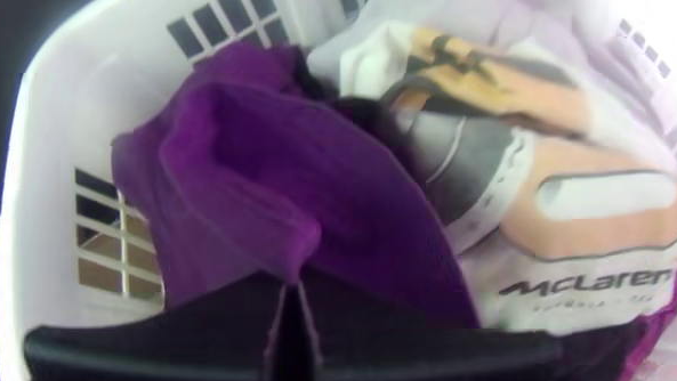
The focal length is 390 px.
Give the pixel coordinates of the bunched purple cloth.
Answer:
[224, 163]

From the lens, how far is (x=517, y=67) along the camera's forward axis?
0.550 ft

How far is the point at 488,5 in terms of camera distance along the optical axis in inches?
8.17

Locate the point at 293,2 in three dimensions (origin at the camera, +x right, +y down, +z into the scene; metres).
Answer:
(-0.031, -0.142, 0.274)

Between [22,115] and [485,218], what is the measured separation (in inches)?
10.83

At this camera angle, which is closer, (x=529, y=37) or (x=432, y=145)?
(x=432, y=145)

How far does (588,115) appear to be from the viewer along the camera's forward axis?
158mm

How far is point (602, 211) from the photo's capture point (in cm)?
13.4

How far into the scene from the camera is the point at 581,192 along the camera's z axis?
13.6 cm

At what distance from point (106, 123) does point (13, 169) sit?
9.4 centimetres

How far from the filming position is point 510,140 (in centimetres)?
14.7

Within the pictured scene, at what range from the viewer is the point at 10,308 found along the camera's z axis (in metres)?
0.147

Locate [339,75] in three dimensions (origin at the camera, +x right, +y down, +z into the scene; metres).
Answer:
(0.002, -0.068, 0.228)

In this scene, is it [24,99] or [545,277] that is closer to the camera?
[545,277]

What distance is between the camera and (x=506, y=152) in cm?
14.7

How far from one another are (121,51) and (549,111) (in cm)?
28.3

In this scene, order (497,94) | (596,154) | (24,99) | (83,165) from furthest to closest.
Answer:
(83,165) → (24,99) → (497,94) → (596,154)
